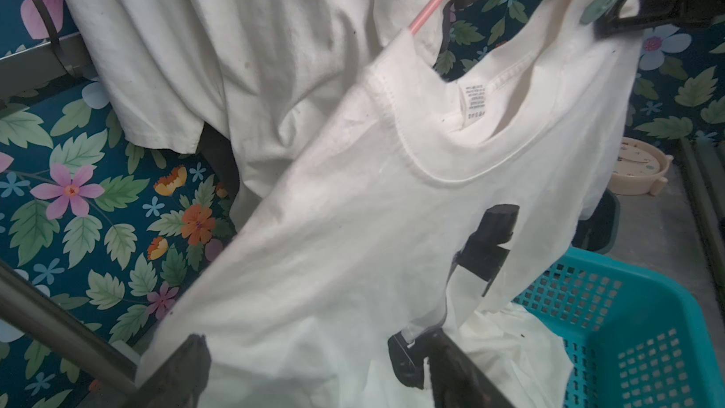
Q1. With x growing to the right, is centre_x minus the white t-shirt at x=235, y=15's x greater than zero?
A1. yes

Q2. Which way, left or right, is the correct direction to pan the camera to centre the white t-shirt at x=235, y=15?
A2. left

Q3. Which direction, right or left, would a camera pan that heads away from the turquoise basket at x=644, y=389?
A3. left

